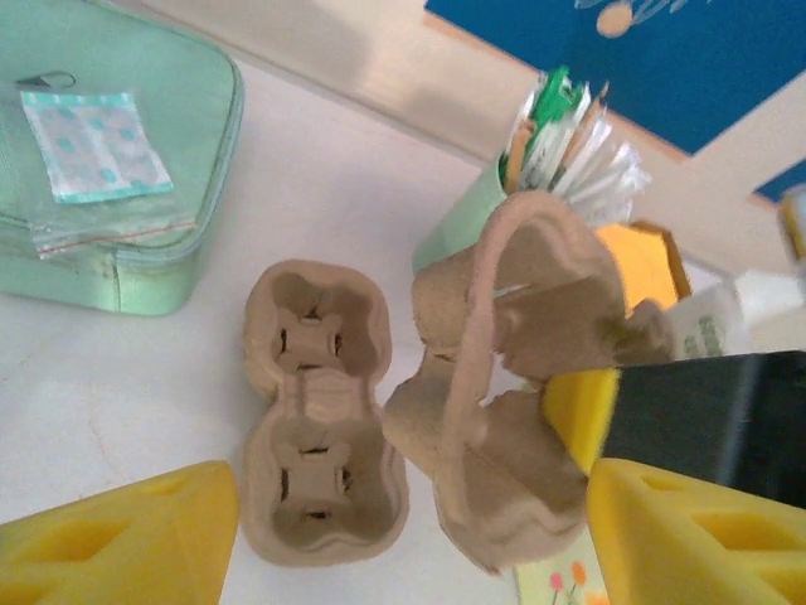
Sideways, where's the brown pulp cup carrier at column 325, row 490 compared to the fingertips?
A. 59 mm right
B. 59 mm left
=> B
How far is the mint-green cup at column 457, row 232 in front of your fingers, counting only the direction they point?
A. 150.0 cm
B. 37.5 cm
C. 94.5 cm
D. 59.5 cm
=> B
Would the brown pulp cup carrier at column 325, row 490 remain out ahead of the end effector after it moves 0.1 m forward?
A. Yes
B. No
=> A
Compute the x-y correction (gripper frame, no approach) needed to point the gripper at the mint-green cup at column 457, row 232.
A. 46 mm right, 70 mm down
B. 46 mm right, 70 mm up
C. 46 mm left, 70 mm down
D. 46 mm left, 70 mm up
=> A
